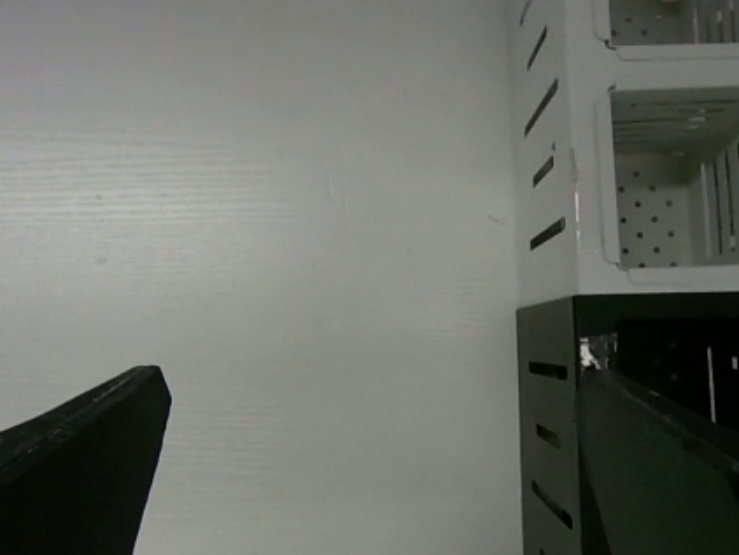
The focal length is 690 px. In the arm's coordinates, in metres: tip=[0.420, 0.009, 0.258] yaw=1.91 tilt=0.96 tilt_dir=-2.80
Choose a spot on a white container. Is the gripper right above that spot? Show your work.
White container: pixel (697, 79)
Going straight down, the gripper lands at: (375, 366)
Error right in the picture: about 0.133 m
Error up in the picture: about 0.118 m
Picture right, in the arm's axes = (cos(yaw), sin(yaw)) = (cos(1.91), sin(1.91)) = (-0.333, 0.943)
Picture up, in the arm's axes = (-sin(yaw), cos(yaw)) = (-0.943, -0.333)
Move = error right * picture right + error up * picture up = 0.133 * (-0.333, 0.943) + 0.118 * (-0.943, -0.333) = (-0.156, 0.086) m
New position = tip + move = (0.420, 0.009) + (-0.156, 0.086) = (0.264, 0.095) m
Distance to move = sqrt((-0.156)^2 + 0.086^2) = 0.178 m
Lined up (within 0.02 m)? 0.178 >= 0.02, so no
